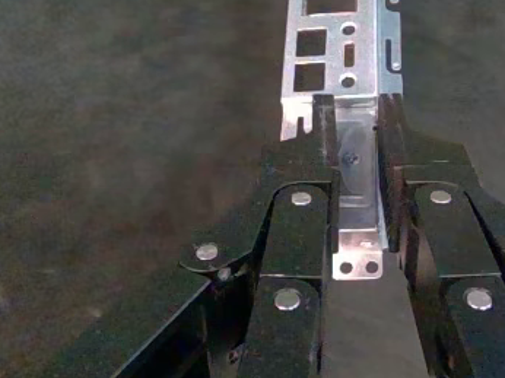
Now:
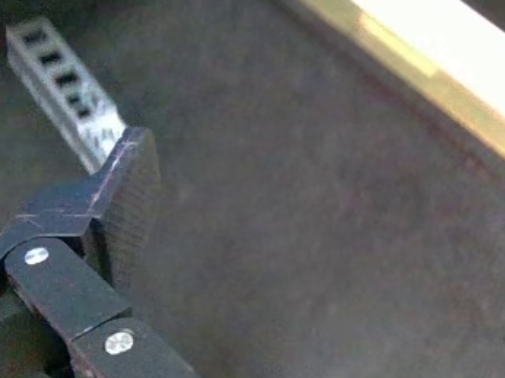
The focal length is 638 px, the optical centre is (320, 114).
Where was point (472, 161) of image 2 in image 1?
out of view
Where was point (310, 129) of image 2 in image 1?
out of view
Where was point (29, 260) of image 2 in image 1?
on the gripper
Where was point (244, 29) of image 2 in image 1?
out of view
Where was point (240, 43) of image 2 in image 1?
out of view
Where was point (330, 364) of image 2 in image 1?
out of view
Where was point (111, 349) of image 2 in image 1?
on the gripper
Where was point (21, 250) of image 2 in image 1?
on the gripper
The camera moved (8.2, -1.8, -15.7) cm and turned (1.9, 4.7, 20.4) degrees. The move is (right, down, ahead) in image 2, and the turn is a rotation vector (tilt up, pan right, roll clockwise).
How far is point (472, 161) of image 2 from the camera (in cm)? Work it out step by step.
Same point in image 1: out of view, so can't triangulate
Depth by eye ≈ 48.2 cm
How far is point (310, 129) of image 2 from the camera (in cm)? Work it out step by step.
Same point in image 1: out of view, so can't triangulate
Depth by eye ≈ 45.5 cm
